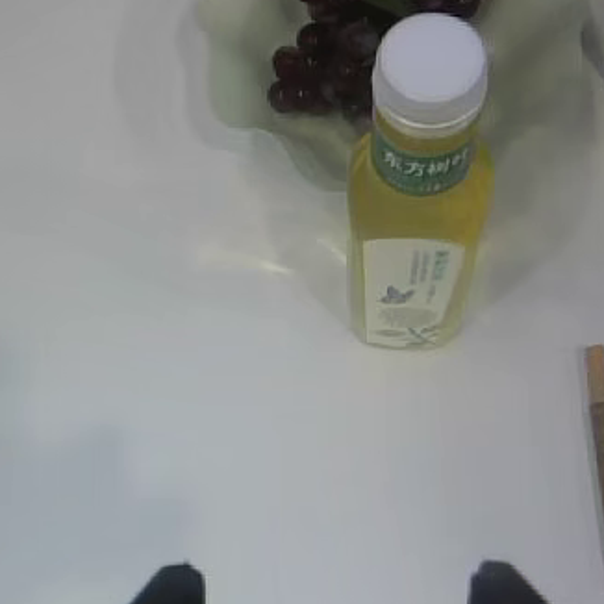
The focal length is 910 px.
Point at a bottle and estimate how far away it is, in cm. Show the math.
Pixel: (421, 171)
Opposite edges: (349, 180), (491, 180)
Size in the image = 491 − 349 = 142 px
Real size ≈ 5.9 cm
Depth = focal length × real size ÷ size in the image = 910 × 5.9 ÷ 142 = 37.8 cm
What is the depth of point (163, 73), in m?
0.568
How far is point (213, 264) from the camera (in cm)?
52.1
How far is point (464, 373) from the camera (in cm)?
49.1
